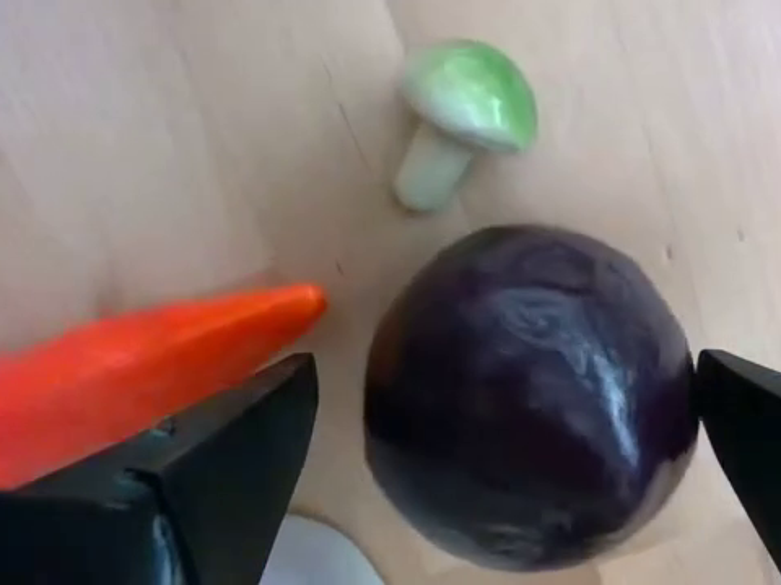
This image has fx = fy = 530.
Prompt: Would tapping the orange carrot from the left move it closer to the middle of the image?
Response: yes

Prompt: Does hugging the left side of the frame give less or more clearance from the orange carrot than hugging the right side?
Response: less

